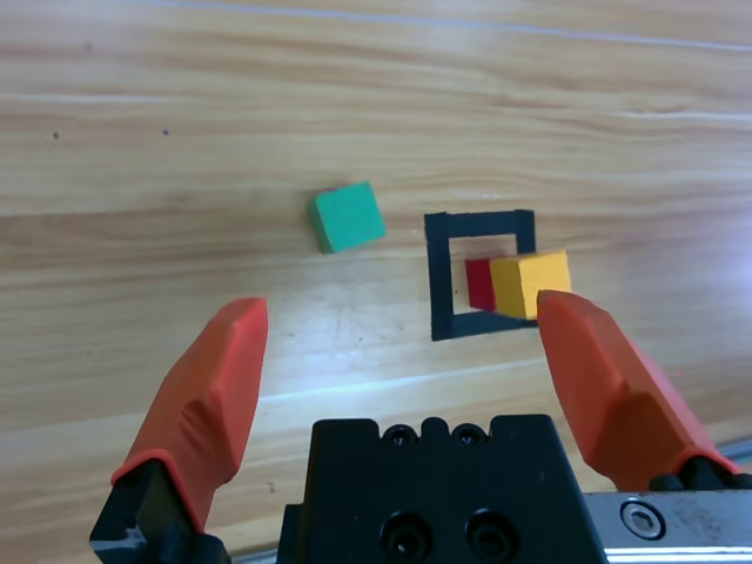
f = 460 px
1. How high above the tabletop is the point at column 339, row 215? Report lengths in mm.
roughly 40 mm
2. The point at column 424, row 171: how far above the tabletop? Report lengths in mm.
roughly 0 mm
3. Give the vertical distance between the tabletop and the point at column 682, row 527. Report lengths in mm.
roughly 299 mm
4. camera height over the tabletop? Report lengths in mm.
roughly 351 mm
